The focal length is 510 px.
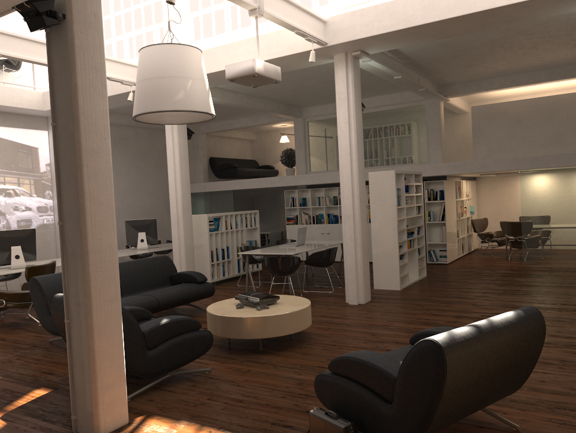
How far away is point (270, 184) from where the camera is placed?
17.8 metres

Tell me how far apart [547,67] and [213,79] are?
895cm

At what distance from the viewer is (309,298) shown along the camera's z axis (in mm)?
11120

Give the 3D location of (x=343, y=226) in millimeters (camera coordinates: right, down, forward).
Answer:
(1124, 193, 10391)

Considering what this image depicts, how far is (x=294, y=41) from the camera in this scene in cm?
990

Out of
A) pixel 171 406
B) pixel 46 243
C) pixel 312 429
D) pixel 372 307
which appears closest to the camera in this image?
pixel 312 429

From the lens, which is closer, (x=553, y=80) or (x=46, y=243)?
(x=553, y=80)

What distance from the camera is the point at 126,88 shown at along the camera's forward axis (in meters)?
12.4

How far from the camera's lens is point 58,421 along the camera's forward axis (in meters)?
5.33

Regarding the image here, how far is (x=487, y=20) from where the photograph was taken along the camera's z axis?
8.65 meters

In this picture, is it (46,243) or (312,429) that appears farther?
(46,243)

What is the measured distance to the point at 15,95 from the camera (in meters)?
13.5

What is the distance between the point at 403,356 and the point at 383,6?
252 inches

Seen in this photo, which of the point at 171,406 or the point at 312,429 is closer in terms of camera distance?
the point at 312,429

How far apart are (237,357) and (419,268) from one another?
6.97 meters

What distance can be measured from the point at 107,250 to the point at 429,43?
8634 millimetres

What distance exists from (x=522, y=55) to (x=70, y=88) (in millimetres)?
11162

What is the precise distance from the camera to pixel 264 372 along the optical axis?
21.4ft

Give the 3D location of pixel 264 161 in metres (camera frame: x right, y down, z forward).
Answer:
(-1.10, -2.55, 23.71)

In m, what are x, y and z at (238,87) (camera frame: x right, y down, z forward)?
(-1.37, -3.55, 14.17)

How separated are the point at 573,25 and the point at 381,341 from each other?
7565 mm

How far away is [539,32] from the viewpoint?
10.6 m

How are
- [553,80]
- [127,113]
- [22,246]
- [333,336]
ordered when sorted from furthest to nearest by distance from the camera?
[127,113] > [553,80] > [22,246] > [333,336]
